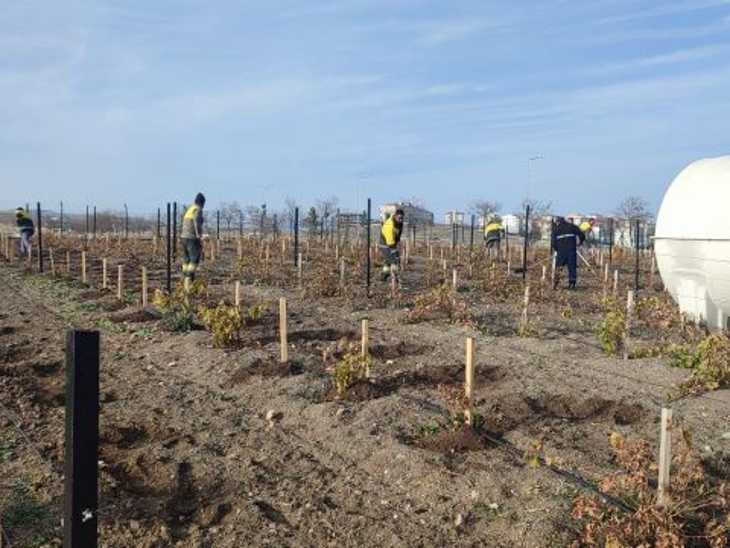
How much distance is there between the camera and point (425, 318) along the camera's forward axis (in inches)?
464

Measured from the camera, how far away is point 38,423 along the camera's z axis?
22.5 ft

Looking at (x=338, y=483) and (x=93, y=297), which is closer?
(x=338, y=483)

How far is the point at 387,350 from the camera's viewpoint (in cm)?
951

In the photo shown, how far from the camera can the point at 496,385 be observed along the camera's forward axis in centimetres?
772

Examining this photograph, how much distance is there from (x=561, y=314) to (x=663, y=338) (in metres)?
2.33

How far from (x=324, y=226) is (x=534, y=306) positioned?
17345 millimetres

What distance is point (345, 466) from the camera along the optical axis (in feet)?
18.7

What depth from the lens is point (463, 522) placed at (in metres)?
4.67

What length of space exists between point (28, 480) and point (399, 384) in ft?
11.6

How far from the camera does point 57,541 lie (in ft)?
14.9

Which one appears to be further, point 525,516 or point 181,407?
point 181,407

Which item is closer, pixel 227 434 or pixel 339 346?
pixel 227 434

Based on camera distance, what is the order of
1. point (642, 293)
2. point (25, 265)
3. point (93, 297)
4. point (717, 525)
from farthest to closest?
point (25, 265) > point (642, 293) > point (93, 297) > point (717, 525)

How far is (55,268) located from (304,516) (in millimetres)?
17345

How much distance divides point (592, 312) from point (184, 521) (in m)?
9.84

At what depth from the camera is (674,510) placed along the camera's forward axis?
4.13 m

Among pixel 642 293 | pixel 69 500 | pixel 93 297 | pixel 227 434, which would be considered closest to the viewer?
pixel 69 500

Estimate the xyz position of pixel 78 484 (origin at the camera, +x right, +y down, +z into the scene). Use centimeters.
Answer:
(-88, 65, 242)

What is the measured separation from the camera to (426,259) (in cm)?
2423

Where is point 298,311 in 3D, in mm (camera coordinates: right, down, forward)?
(-1069, 608, 12721)

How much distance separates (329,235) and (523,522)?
88.3ft

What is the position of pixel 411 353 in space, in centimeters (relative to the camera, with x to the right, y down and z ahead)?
(57, 97, 943)
